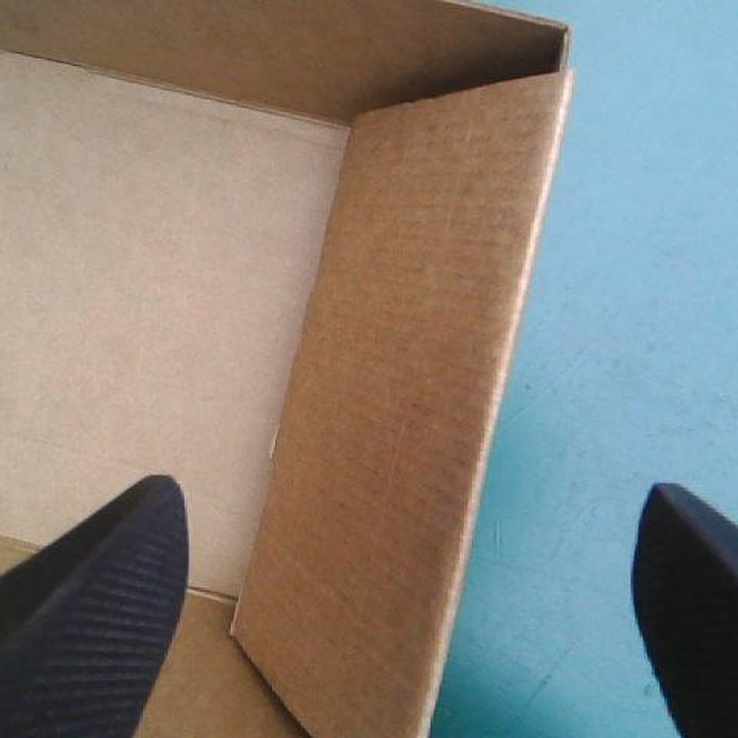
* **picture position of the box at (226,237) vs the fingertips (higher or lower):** higher
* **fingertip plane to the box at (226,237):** 17.7 centimetres
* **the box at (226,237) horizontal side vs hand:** left
